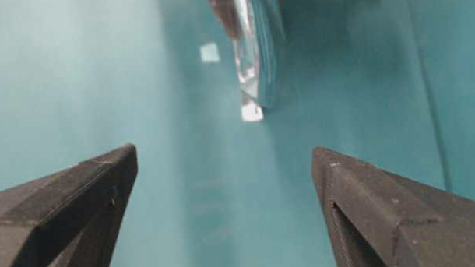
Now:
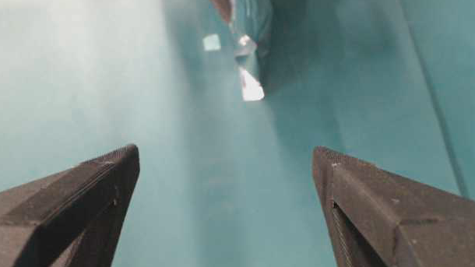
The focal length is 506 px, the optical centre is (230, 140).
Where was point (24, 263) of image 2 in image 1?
on the gripper
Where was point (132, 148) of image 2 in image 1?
on the gripper
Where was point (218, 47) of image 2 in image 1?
[217, 59]
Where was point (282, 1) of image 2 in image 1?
[287, 8]
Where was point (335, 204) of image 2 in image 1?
on the gripper
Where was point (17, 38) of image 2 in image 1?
out of view
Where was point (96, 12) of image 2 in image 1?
[83, 7]
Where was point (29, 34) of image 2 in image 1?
[9, 28]
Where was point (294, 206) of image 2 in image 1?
[289, 232]
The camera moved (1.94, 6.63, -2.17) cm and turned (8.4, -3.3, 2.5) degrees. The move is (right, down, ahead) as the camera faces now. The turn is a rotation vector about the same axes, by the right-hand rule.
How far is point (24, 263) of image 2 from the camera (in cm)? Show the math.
Match in image 1: it moves with the camera, so can't triangulate
Estimated depth ≈ 8.7 cm
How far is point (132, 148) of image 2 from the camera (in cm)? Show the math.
Match in image 1: it moves with the camera, so can't triangulate
Estimated depth ≈ 15.0 cm
